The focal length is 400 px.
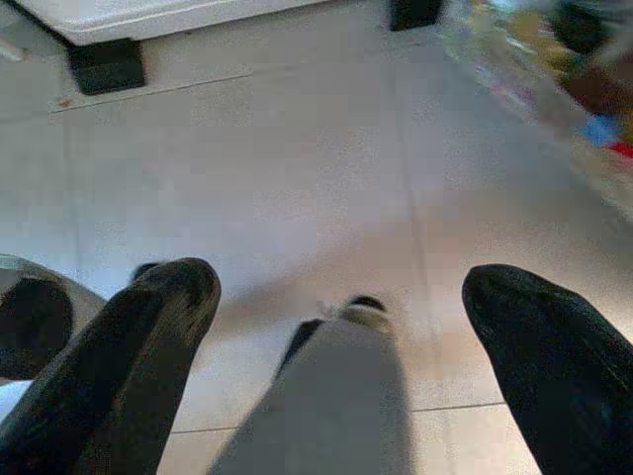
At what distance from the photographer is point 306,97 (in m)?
0.638

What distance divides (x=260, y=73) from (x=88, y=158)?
0.318 meters

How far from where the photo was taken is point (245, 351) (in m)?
0.627

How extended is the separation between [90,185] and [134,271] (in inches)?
6.38

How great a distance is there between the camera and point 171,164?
651 mm

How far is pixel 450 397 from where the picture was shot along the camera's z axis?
0.586m

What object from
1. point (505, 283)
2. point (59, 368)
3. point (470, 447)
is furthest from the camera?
point (470, 447)

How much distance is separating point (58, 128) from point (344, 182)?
19.17 inches

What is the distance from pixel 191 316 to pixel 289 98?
23.63 inches

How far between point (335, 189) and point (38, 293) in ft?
1.385

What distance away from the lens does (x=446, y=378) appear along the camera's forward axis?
586 millimetres

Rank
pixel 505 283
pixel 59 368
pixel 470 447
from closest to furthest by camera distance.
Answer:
1. pixel 59 368
2. pixel 505 283
3. pixel 470 447

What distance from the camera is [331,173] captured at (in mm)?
631

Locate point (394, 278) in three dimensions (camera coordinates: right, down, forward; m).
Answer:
(0.117, 0.069, 0.609)

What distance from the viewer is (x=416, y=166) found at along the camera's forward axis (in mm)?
615

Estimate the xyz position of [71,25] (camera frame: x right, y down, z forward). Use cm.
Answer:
(-38.1, -32.3, 62.0)

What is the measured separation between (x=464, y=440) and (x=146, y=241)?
559 millimetres

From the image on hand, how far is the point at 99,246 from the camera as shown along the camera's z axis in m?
0.655

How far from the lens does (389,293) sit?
60.9cm

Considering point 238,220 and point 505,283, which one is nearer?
point 505,283

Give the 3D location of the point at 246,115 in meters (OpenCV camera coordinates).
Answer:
(-0.113, -0.190, 0.644)

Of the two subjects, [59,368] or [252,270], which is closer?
[59,368]

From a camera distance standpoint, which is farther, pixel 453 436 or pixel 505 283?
pixel 453 436
